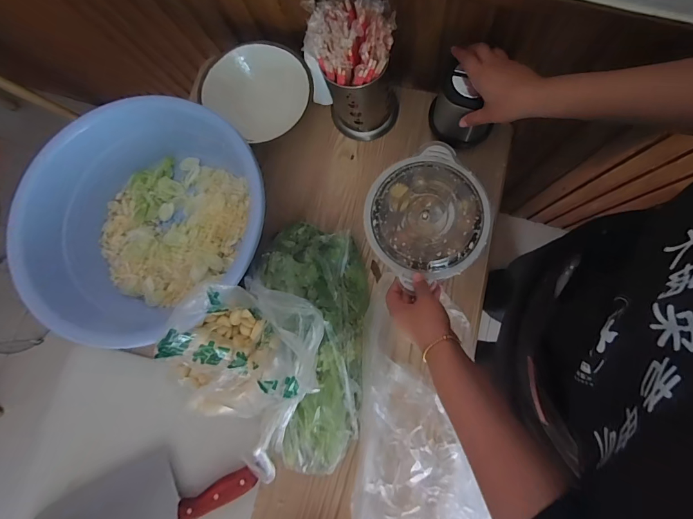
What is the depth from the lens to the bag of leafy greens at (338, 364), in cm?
52.7
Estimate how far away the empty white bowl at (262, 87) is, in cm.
63.4
